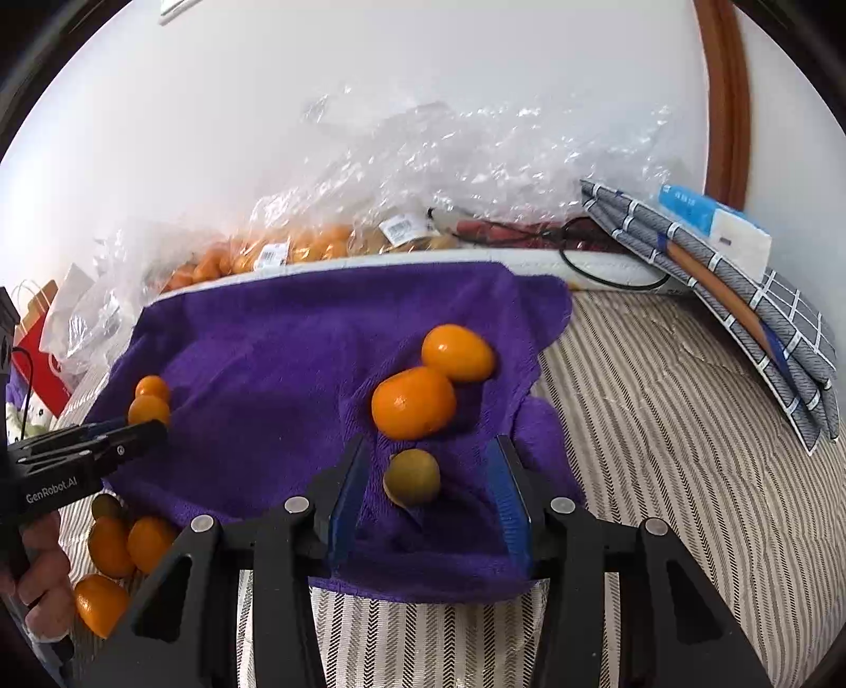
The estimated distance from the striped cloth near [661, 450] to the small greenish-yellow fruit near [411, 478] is 138 millimeters.
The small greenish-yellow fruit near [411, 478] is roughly 24 millimeters across.
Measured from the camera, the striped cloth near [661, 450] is 143 millimeters away.
